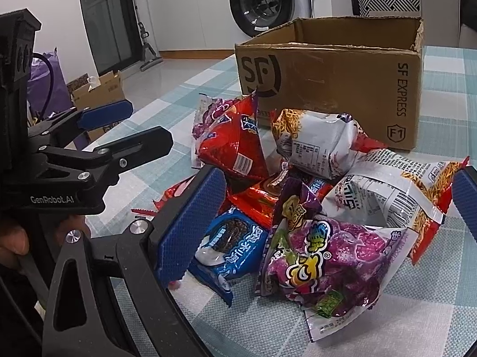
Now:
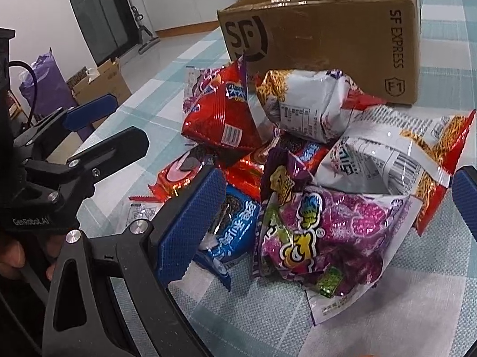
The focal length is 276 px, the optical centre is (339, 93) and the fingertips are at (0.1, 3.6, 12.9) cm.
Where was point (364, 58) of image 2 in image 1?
[370, 105]
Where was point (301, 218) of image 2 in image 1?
[308, 243]
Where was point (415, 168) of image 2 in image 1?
[413, 205]
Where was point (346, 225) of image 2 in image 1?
[350, 251]
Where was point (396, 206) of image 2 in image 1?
[395, 236]
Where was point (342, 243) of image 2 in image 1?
[346, 265]
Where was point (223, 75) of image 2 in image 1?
[238, 107]
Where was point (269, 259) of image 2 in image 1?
[275, 278]
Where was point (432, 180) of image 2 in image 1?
[427, 217]
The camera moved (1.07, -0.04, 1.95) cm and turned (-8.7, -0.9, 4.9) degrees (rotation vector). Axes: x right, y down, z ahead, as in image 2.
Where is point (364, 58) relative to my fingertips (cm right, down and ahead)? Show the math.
Same point in image 1: (370, 105)
Lens distortion: small
With the camera's turn undone = (370, 105) rotated by (8.7, 0.9, -4.9) degrees = (374, 60)
Disparity in x = 374 − 364 = 10 px
Pixels from centre = 374 − 339 = 35 px
Depth = (focal length × move right − pixels from centre × move ahead) ÷ disparity = (276 × 1.07 − 35 × 1.95) ÷ 10 = (295.32 − 68.25) ÷ 10 = 227.07 ÷ 10 = 22.7 cm
Right of the camera = (x − centre x) × depth ÷ focal length = (364 − 339) × 22.7 ÷ 276 = 2.1 cm
Down from the camera = (y − centre y) × depth ÷ focal length = (58 − 93) × 22.7 ÷ 276 = -2.9 cm
Offset = (right, down, depth) − fingertips = (2.1, -2.9, 22.7) − (0.1, 3.6, 12.9) = (2.0, -6.5, 9.8) cm
Is that point where the fingertips would close? no
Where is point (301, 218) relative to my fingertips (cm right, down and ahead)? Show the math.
Same point in image 1: (308, 243)
Lens distortion: too large to triangulate
Depth ≈ 12.4 cm
Right of the camera ≈ -1.9 cm
Down from the camera ≈ 6.1 cm
Offset = (right, down, depth) − fingertips = (-1.9, 6.1, 12.4) − (0.1, 3.6, 12.9) = (-2.0, 2.5, -0.5) cm
Is that point where the fingertips would close? no
